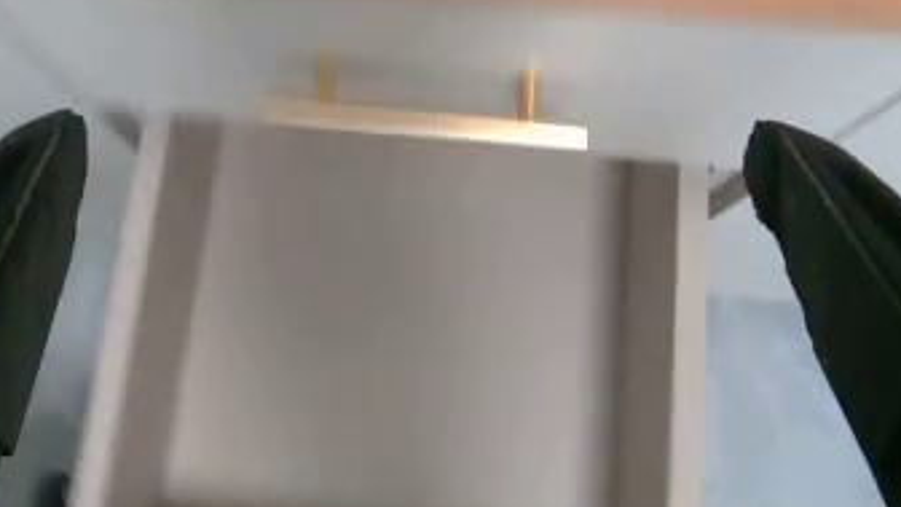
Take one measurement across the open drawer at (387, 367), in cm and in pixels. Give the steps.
Physical size: about 32.5 cm
Edges: (100, 362), (700, 374)
Apparent size = sqrt((700 - 100)^2 + (374 - 362)^2) = 600 px
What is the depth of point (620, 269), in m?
0.605
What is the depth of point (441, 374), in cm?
60.1
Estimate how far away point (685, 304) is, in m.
0.483
